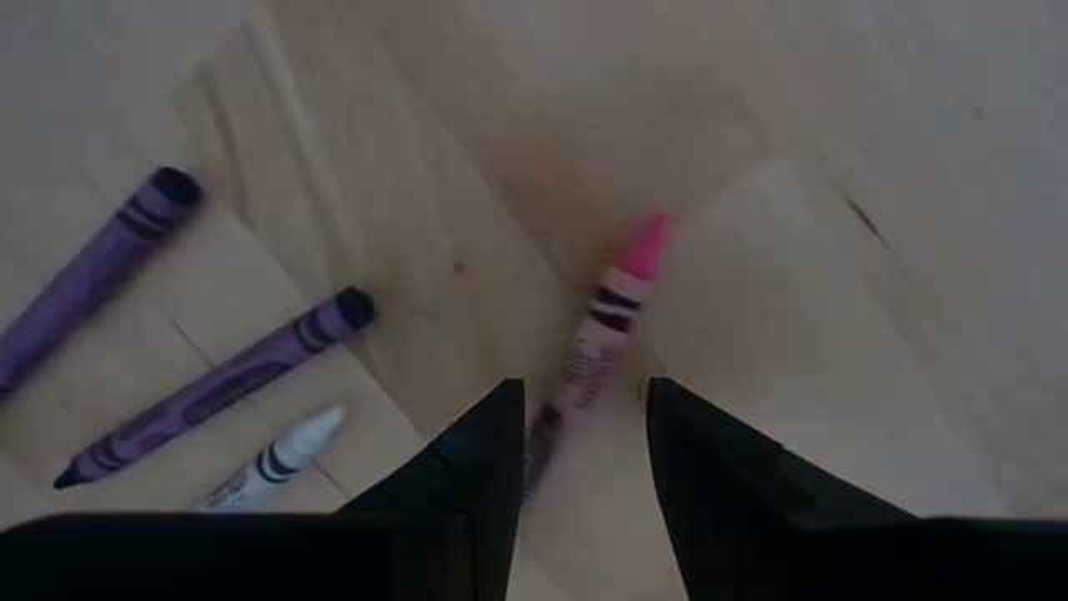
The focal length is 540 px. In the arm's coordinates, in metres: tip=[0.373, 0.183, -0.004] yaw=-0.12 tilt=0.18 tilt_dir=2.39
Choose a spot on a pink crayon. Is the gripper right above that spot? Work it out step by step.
Pink crayon: at (604, 321)
Spot straight below the gripper: (592, 385)
Offset right in the picture ≈ 0.002 m
Offset up in the picture ≈ 0.014 m
Picture right, in the arm's axes = (cos(yaw), sin(yaw)) = (cos(-0.12), sin(-0.12)) = (0.993, -0.120)
Picture up, in the arm's axes = (-sin(yaw), cos(yaw)) = (0.120, 0.993)
Move = offset right * picture right + offset up * picture up = 0.002 * (0.993, -0.120) + 0.014 * (0.120, 0.993) = (0.004, 0.014) m
New position = tip + move = (0.373, 0.183) + (0.004, 0.014) = (0.377, 0.197) m
Length of the move = sqrt(0.004^2 + 0.014^2) = 0.015 m
Lined up (within 0.02 m)? 0.015 < 0.02, so yes
